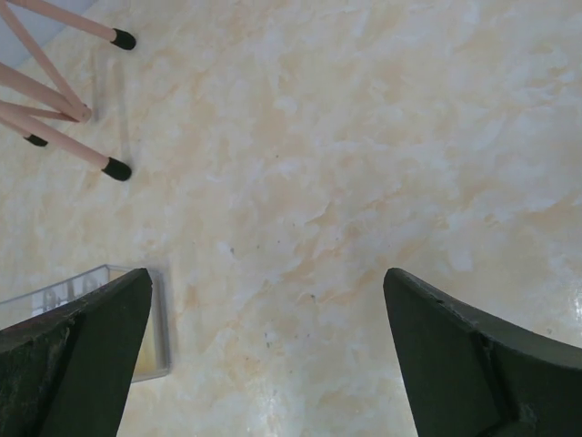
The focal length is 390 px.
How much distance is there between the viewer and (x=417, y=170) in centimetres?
27.9

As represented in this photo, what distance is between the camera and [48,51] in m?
0.553

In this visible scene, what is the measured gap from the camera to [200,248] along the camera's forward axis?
0.352m

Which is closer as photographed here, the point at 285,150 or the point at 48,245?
the point at 285,150

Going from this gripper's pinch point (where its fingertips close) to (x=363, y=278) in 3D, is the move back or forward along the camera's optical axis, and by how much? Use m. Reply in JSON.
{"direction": "forward", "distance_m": 0.132}

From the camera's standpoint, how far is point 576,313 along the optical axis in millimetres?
223

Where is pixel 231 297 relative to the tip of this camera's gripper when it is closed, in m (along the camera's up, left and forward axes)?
(-0.044, 0.041, 0.178)

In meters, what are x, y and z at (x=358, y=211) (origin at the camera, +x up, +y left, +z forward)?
(0.005, -0.050, 0.292)

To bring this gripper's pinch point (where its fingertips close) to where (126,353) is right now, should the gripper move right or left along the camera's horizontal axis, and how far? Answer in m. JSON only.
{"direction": "left", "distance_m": 0.043}

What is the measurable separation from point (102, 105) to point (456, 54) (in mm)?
389

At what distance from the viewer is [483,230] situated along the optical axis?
0.828ft

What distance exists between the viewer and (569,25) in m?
0.255

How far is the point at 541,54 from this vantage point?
0.259 metres

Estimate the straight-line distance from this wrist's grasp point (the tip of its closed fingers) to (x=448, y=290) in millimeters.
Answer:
155

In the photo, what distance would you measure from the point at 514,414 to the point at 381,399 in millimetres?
206

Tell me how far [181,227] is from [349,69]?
20.4cm

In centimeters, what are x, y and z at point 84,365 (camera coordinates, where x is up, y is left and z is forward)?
(-3.6, 5.1, 9.3)

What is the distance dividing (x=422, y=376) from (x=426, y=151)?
19.9cm

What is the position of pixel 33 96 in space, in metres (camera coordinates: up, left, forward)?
(0.127, 0.270, 0.400)

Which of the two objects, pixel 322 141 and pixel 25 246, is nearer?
pixel 322 141

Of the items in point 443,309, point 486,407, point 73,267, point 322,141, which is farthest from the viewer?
point 73,267

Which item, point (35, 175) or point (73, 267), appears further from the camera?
point (35, 175)

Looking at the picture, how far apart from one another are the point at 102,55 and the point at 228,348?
0.398 m

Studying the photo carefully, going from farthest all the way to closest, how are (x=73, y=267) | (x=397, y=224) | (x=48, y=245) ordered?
(x=48, y=245)
(x=73, y=267)
(x=397, y=224)

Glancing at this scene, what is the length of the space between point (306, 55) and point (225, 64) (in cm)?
8.8

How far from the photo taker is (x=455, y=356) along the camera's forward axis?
0.093 meters

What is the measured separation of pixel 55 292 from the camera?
34.6 cm
